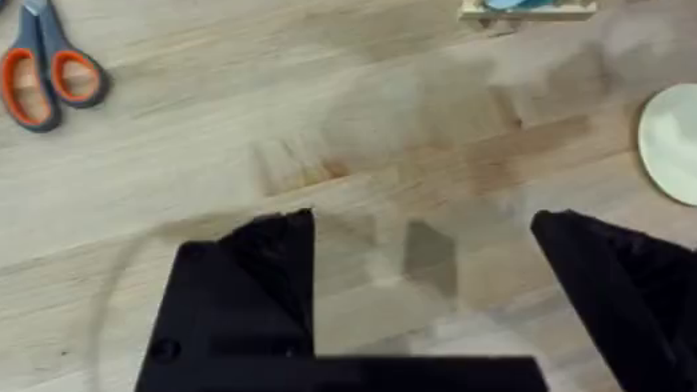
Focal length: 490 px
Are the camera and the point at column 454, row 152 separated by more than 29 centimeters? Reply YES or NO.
YES

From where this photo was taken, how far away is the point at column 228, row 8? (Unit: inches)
Somewhere near 16.2 inches.

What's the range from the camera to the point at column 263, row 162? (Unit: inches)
15.8 inches from the camera.

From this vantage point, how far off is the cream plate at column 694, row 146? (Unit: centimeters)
The depth is 46.9 centimeters.

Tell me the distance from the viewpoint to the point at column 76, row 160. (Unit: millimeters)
I'd say 374 millimeters.

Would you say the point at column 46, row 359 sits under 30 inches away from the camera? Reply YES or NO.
YES

